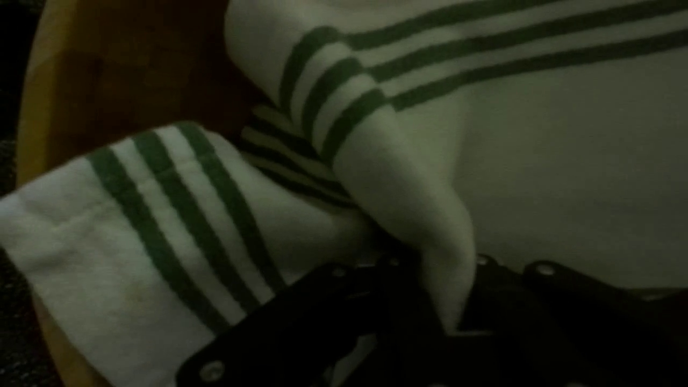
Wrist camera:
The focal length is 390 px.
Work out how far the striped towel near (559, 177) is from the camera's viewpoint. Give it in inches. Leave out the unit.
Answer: 5.4
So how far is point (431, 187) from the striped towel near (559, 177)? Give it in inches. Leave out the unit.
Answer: 2.1
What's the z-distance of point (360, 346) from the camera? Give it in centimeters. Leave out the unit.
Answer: 12.4
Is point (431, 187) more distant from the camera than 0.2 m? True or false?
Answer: False.
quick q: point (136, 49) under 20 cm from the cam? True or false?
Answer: True.
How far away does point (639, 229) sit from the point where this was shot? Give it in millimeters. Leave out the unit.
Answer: 134
